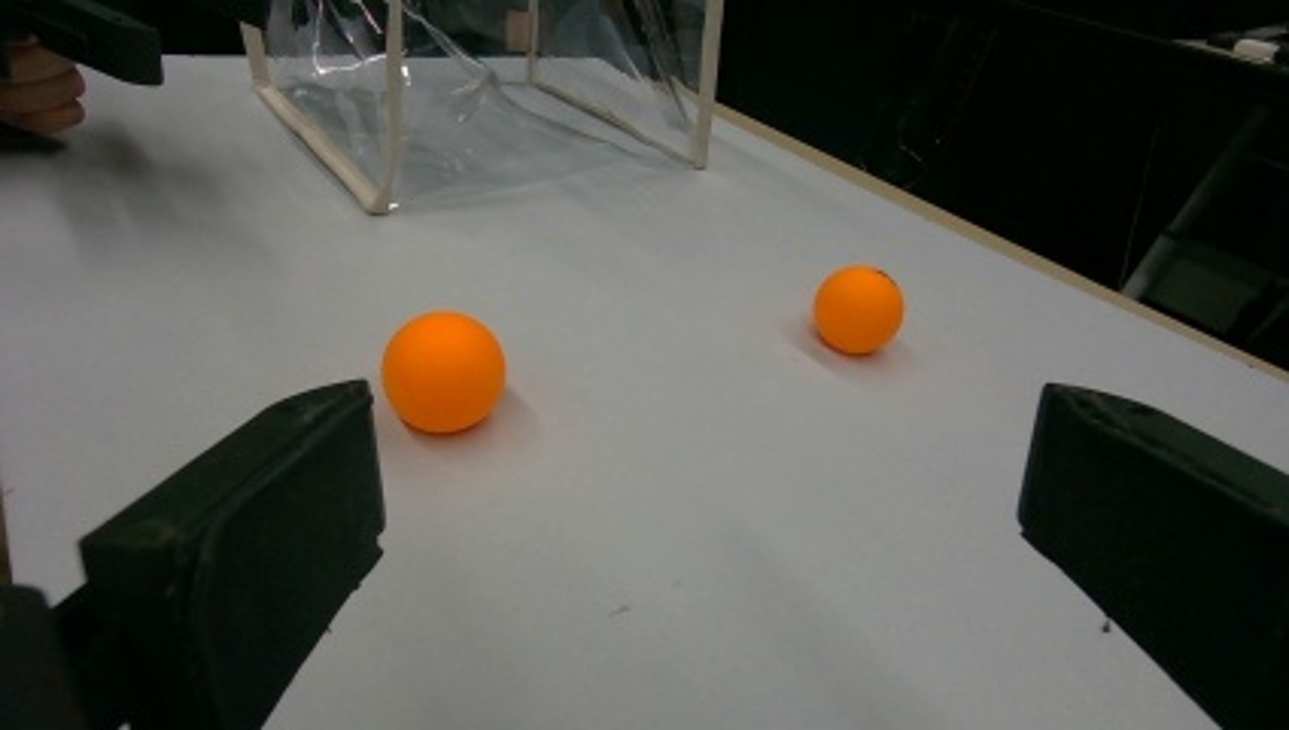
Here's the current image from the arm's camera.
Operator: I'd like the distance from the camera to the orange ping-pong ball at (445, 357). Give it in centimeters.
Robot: It's roughly 20.6 centimeters from the lens.
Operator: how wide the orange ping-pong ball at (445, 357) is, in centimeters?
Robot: That'd be about 3.7 centimeters.
